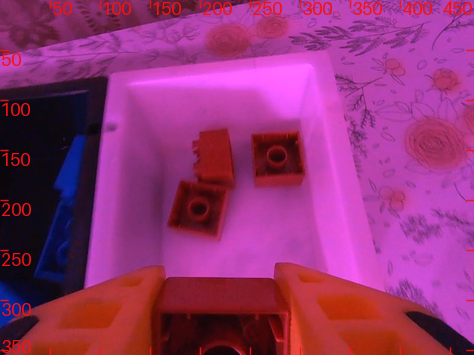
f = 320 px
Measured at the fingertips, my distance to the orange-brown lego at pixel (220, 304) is 17 mm.
